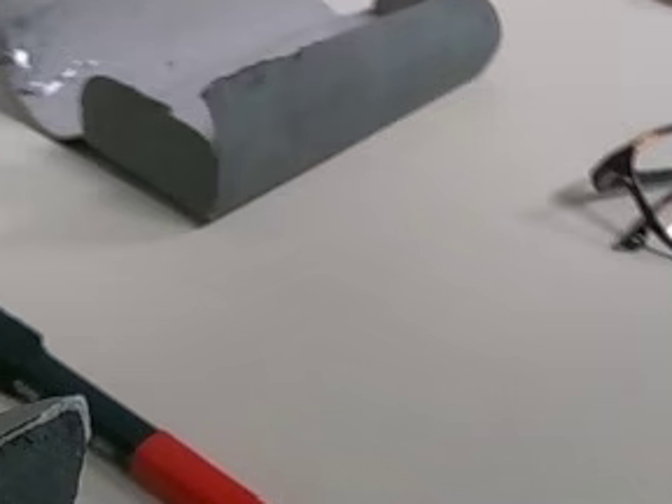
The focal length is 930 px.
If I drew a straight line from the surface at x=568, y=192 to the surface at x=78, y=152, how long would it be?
About 15.6 centimeters

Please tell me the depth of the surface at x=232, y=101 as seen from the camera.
About 24.9 centimeters

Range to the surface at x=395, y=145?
About 31.4 centimeters

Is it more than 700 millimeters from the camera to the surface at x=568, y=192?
No

